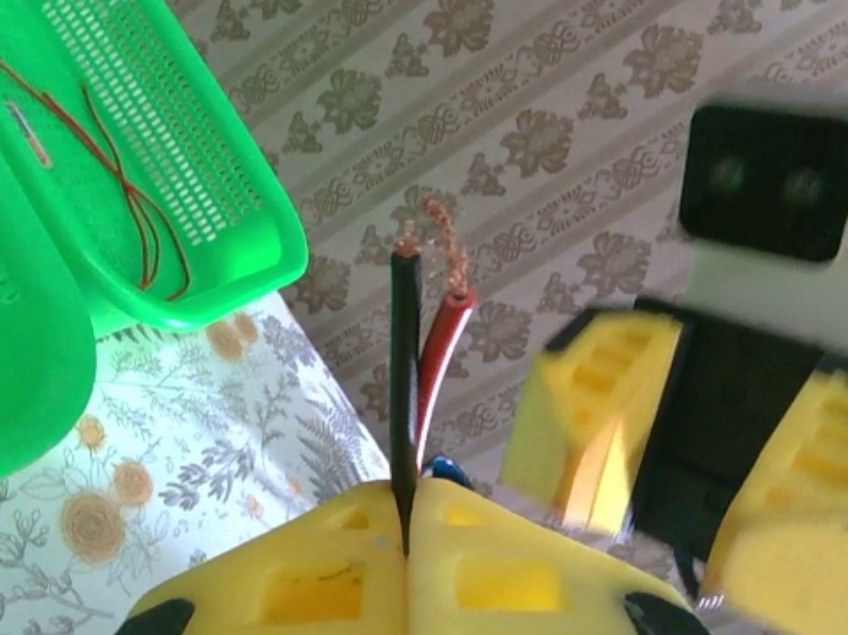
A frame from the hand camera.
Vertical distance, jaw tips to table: 0.261 m
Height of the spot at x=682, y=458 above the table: 0.288 m
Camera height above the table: 0.304 m
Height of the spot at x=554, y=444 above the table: 0.272 m
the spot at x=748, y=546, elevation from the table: 0.296 m
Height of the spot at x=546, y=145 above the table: 0.295 m
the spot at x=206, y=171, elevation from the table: 0.058 m
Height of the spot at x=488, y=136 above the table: 0.253 m
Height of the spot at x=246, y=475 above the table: 0.000 m
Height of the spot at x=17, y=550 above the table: 0.000 m
